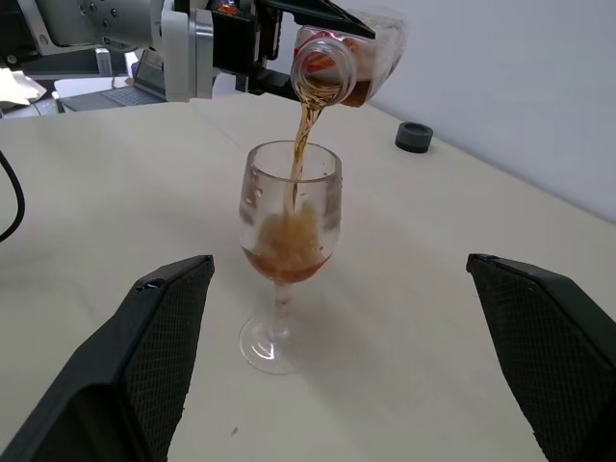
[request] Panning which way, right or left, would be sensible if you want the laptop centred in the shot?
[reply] Left.
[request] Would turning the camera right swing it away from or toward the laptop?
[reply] Away from.
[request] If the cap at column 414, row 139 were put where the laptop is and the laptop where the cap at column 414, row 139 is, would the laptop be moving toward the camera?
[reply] Yes.
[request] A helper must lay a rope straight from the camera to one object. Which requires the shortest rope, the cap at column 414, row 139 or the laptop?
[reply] The cap.
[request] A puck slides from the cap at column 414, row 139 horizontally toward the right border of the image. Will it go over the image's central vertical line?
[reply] No.
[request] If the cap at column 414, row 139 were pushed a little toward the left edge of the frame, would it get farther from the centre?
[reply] No.
